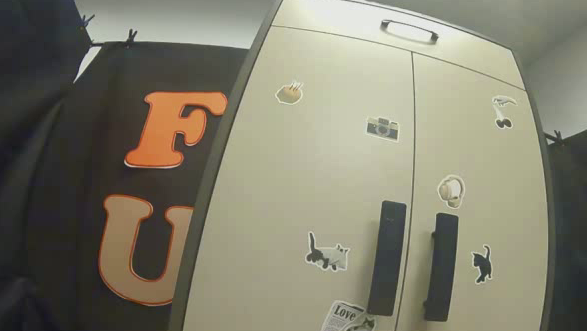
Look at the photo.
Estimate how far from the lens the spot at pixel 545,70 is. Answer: 1286mm
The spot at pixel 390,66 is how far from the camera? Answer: 475mm
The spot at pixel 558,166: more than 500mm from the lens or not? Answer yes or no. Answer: yes
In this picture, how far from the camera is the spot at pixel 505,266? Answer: 338mm
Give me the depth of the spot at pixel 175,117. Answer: 872mm
